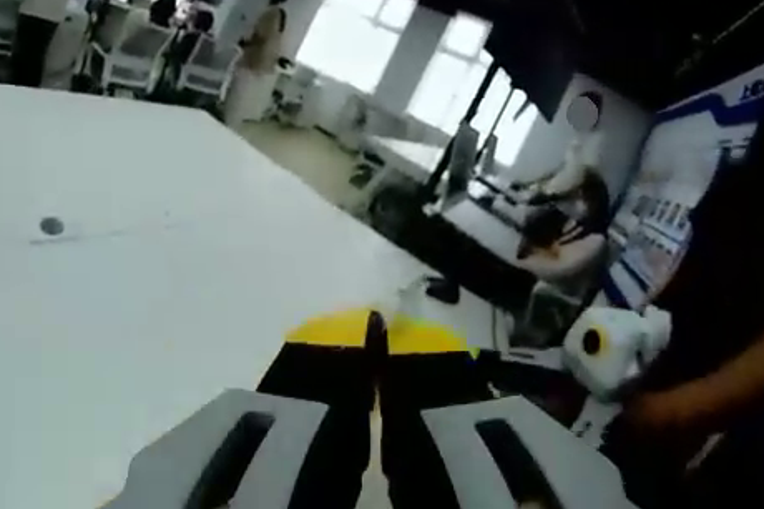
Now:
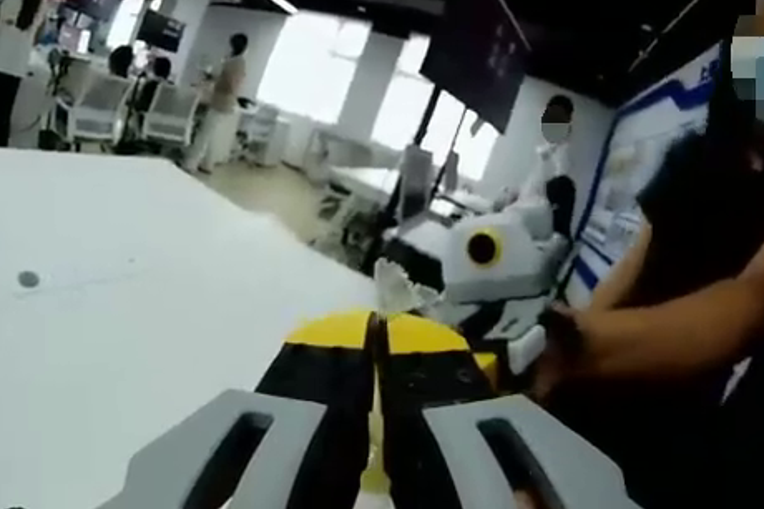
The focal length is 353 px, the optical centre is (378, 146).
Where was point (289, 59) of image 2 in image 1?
[333, 24]
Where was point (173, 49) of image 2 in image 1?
[216, 3]
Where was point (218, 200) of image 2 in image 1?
[256, 157]
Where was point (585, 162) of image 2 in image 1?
[618, 163]
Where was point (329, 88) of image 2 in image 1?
[370, 58]
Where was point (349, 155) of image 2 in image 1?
[386, 126]
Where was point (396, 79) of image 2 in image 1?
[438, 55]
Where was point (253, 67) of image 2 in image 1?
[295, 28]
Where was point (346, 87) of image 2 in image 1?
[387, 58]
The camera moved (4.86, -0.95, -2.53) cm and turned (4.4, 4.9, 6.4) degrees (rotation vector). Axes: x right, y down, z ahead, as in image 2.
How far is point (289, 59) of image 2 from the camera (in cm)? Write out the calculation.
In image 1: (333, 24)
Lens distortion: small
Corrected for the turn = (333, 24) rotated by (-4.4, -4.9, -6.4) degrees = (292, 59)
Disparity in x = 292 - 289 = 3 px, too small to triangulate
Depth by eye ≈ 535.9 cm
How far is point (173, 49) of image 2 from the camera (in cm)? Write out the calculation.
In image 1: (216, 3)
Lens distortion: too large to triangulate
Depth by eye ≈ 314.6 cm
